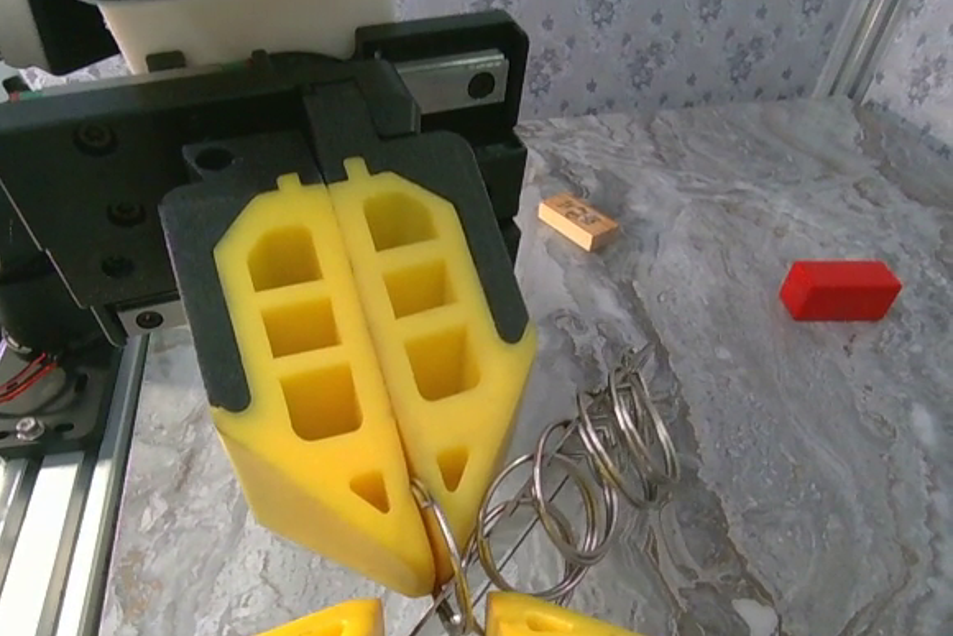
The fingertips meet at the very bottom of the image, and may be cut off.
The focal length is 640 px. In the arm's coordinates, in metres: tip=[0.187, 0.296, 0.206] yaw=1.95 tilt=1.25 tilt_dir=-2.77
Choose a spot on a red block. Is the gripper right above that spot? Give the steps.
Red block: at (842, 291)
Where the gripper would land: (436, 626)
Offset right in the picture ≈ 0.272 m
Offset up in the picture ≈ 0.295 m
Picture right, in the arm's axes = (cos(yaw), sin(yaw)) = (cos(1.95), sin(1.95)) = (-0.370, 0.929)
Picture up, in the arm's axes = (-sin(yaw), cos(yaw)) = (-0.929, -0.370)
Move = offset right · picture right + offset up · picture up = 0.272 · (-0.370, 0.929) + 0.295 · (-0.929, -0.370) = (-0.375, 0.144) m
Goal = tip + move = (0.187, 0.296) + (-0.375, 0.144) = (-0.188, 0.440) m
Length of the move = √((-0.375)² + 0.144²) = 0.402 m
Lined up (within 0.02 m)? 0.402 ≥ 0.02, so no
